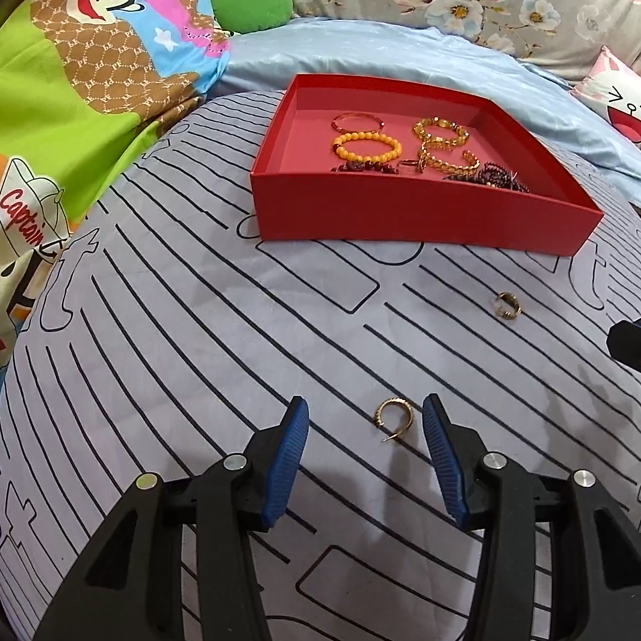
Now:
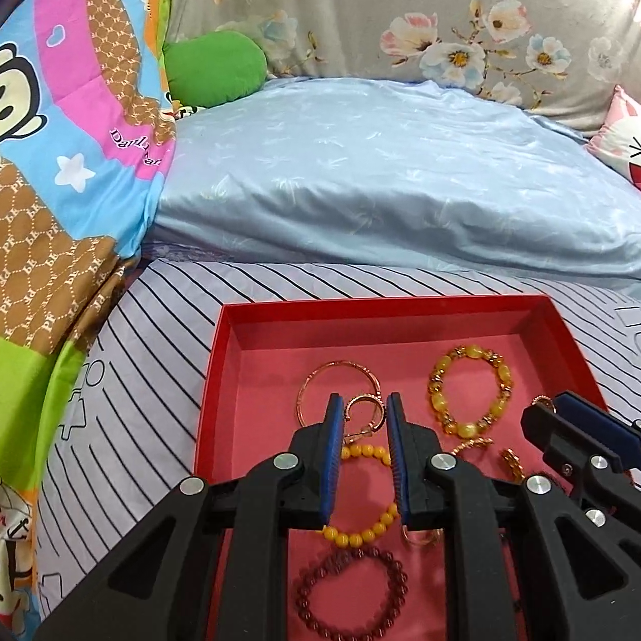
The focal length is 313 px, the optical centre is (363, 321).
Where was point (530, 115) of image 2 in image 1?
[521, 63]
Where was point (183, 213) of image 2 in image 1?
[245, 73]
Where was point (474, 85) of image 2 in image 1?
[472, 34]
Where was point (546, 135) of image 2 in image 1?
[531, 76]
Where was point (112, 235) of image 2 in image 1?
[197, 72]
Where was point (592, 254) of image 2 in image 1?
[547, 130]
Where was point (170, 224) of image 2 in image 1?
[233, 81]
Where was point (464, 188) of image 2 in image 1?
[445, 73]
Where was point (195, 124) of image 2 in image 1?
[238, 39]
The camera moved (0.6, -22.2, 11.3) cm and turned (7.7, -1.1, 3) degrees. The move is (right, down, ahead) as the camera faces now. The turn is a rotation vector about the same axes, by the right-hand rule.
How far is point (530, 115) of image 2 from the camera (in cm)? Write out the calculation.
In image 1: (521, 63)
Lens distortion: too large to triangulate
Estimated depth ~ 81.3 cm
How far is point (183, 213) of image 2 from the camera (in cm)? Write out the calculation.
In image 1: (245, 73)
Lens distortion: too large to triangulate
Estimated depth ~ 31.5 cm
